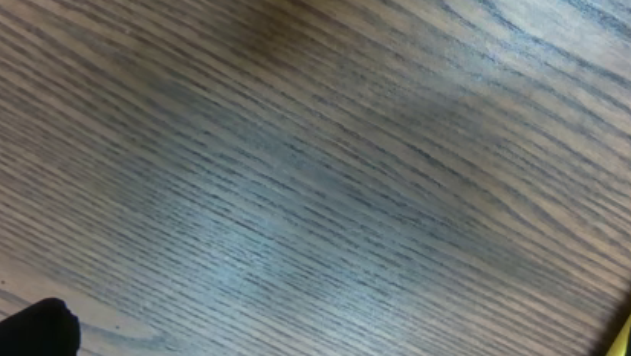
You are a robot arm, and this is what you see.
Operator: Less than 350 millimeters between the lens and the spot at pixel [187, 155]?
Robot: Yes
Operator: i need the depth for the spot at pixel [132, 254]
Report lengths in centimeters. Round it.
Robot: 18 centimeters
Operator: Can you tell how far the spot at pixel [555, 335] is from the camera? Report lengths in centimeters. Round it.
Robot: 17 centimeters
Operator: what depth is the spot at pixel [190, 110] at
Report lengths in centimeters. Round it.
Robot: 15 centimeters
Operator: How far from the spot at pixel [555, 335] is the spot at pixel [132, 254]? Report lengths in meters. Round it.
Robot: 0.15 meters
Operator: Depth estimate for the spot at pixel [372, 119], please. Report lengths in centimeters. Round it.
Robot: 15 centimeters
